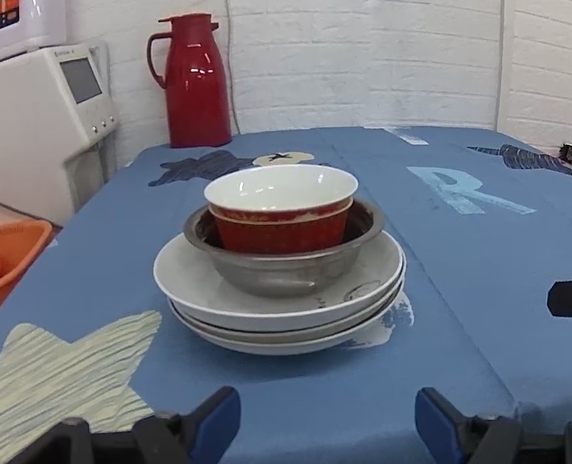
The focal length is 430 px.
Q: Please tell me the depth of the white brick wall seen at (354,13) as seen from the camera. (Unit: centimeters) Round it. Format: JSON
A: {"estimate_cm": 91}
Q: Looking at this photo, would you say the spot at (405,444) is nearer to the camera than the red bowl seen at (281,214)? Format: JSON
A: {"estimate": true}
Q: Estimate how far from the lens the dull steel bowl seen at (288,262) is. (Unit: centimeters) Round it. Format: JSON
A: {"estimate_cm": 27}
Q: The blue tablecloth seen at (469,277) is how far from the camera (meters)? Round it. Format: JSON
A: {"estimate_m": 0.35}
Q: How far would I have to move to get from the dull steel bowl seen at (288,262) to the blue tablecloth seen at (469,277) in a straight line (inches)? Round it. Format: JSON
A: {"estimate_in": 7}
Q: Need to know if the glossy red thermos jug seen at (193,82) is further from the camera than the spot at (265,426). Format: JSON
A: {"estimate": true}
